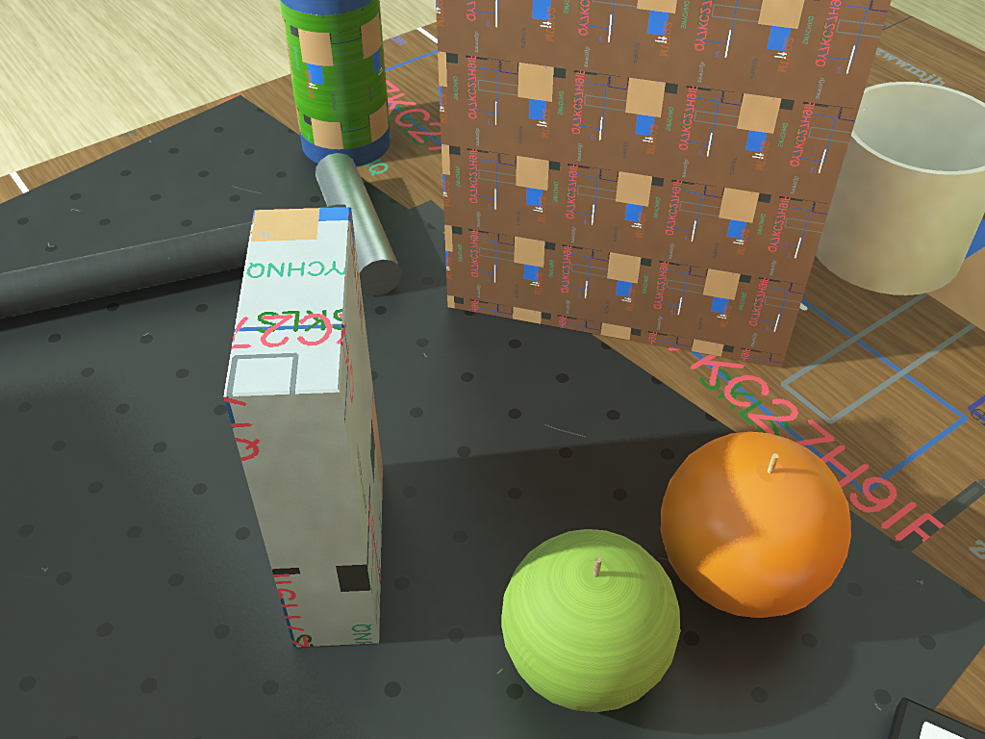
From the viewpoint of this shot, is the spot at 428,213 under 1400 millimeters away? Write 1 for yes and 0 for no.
1

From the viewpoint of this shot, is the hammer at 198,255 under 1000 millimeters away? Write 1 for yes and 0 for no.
1

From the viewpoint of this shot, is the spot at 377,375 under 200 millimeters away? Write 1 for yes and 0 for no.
0

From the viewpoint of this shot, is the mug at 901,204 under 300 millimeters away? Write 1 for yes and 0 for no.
0

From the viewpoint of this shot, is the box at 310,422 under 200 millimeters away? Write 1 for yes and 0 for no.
0

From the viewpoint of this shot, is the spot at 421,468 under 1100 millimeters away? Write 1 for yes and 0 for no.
1

